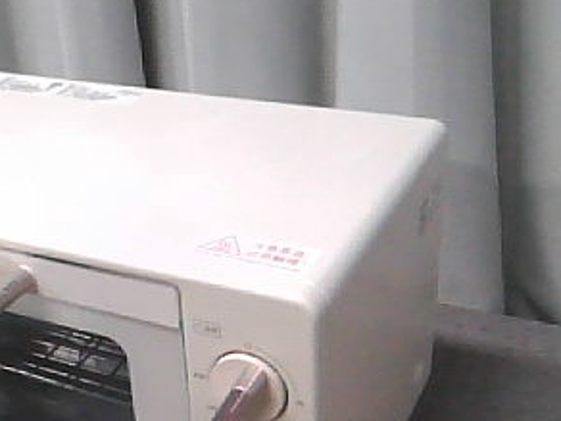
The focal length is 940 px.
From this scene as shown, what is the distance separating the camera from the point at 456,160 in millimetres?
693

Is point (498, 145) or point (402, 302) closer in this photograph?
point (402, 302)

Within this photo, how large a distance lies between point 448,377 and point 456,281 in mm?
100

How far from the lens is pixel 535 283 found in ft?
2.477

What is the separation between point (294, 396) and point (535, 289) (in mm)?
407

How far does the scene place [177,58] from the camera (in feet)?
2.552

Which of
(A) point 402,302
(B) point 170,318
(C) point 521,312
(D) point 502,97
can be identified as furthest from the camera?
(C) point 521,312

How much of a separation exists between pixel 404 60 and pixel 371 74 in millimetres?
30

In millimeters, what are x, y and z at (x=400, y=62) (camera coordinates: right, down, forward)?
(81, -101, 679)

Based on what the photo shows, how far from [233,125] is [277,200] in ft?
0.327

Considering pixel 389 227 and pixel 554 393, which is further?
pixel 554 393

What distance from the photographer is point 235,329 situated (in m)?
0.395

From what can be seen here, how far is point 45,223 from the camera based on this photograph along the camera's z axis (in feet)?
1.437

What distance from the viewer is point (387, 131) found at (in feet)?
1.713

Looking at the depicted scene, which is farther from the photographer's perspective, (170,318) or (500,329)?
(500,329)

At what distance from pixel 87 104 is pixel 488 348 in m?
0.330

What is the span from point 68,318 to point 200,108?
173mm

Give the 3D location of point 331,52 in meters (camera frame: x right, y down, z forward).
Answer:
(0.037, -0.119, 0.740)

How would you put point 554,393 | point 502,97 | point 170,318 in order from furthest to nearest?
point 502,97 → point 554,393 → point 170,318

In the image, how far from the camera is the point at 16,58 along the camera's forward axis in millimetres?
862

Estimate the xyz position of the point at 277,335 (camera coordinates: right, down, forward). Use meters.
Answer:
(-0.001, 0.051, 0.387)

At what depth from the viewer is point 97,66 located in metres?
0.776

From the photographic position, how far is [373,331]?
459 millimetres
